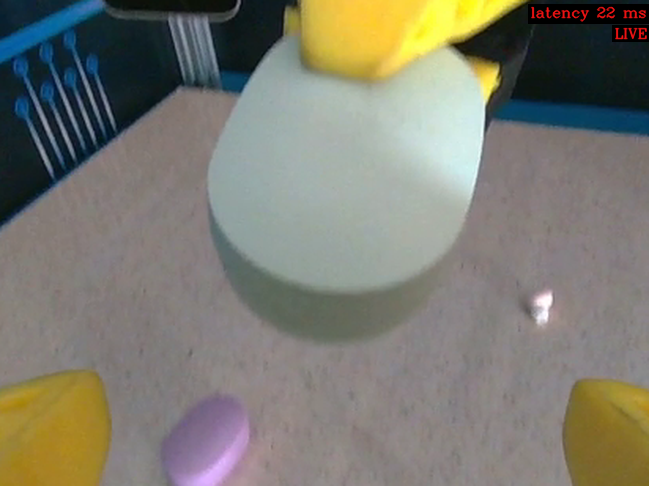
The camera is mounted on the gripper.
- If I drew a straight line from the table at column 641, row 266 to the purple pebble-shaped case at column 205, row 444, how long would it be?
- approx 351 millimeters
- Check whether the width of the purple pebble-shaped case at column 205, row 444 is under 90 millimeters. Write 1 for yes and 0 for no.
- 1
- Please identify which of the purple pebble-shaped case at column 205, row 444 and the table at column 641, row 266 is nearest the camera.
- The purple pebble-shaped case is closer.
